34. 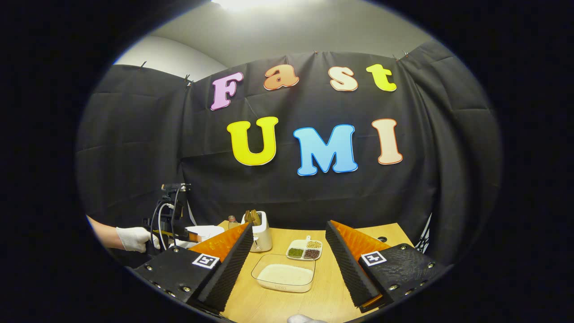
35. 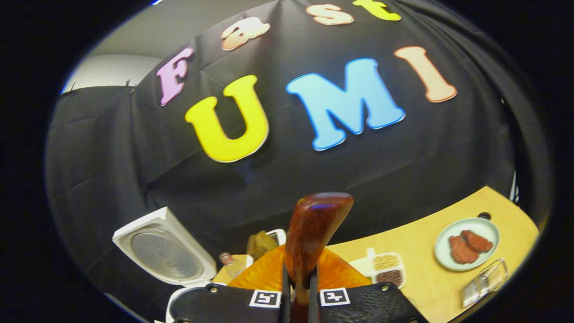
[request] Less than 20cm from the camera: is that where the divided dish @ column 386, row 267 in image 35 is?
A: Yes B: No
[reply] B
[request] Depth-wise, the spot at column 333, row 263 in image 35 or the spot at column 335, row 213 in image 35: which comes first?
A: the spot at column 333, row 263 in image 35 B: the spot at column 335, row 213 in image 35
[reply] B
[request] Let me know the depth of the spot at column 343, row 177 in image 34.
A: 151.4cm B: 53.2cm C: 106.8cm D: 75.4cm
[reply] D
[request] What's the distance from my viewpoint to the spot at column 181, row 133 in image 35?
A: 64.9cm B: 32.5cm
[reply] A
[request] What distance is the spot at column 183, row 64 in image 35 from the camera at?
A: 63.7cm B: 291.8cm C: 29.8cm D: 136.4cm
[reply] A
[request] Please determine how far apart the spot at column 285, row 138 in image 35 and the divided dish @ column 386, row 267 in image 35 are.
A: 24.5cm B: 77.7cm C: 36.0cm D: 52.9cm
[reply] D
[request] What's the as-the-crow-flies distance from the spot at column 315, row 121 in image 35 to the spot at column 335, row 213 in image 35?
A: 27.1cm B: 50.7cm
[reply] B
